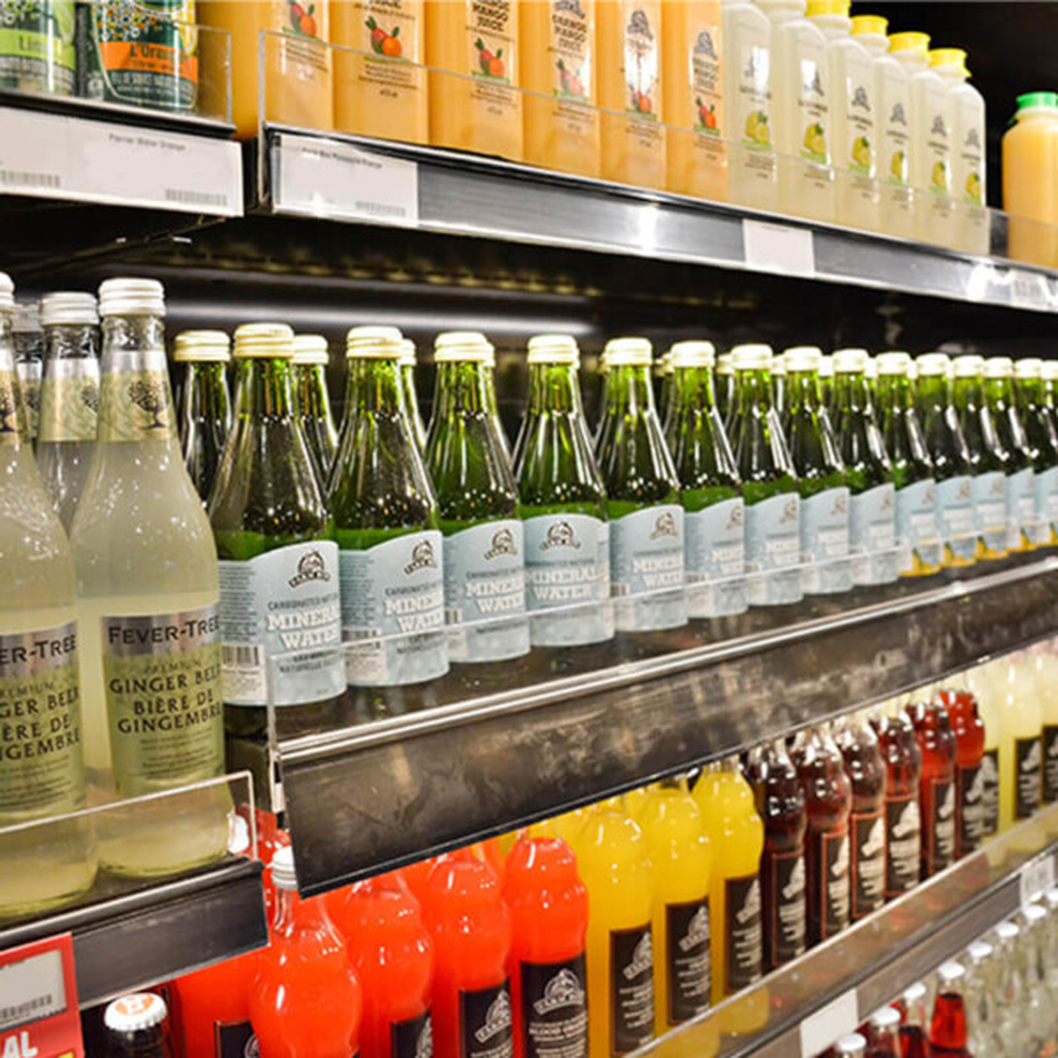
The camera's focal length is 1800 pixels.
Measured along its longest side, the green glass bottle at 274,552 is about 195 mm.
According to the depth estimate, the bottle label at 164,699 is 778 mm from the camera.
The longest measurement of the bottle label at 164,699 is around 75 mm.
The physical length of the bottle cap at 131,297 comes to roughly 28 mm.
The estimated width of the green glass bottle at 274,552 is 58 mm.
